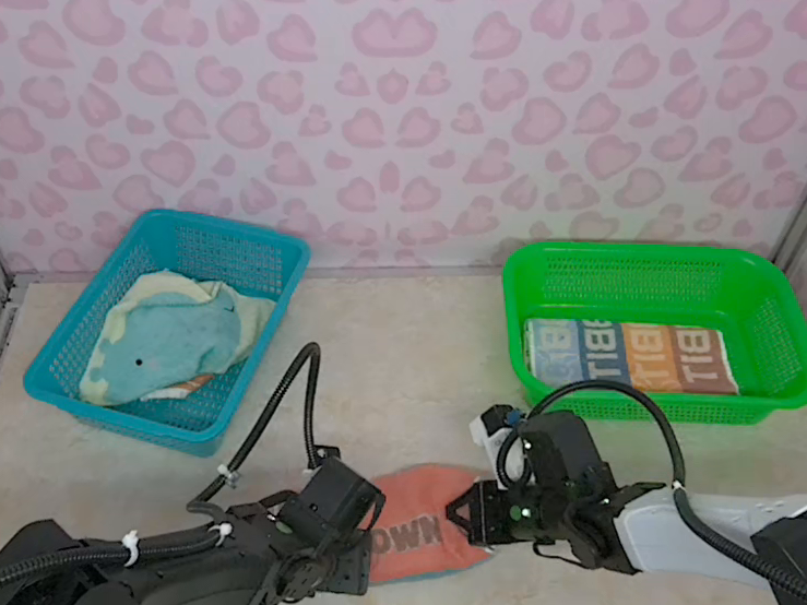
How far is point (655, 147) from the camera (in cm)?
110.6
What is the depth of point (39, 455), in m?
1.039
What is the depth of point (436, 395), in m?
1.089
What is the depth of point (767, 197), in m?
1.169
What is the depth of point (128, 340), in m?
1.097
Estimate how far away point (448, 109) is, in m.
1.063
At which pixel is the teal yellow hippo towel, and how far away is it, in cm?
(174, 332), 109.4 cm
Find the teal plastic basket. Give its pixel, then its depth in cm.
(269, 267), 115.6 cm
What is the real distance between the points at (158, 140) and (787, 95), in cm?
81.9
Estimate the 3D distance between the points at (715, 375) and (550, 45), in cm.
47.4
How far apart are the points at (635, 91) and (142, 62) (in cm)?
61.9
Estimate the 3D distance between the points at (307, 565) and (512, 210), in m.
0.688
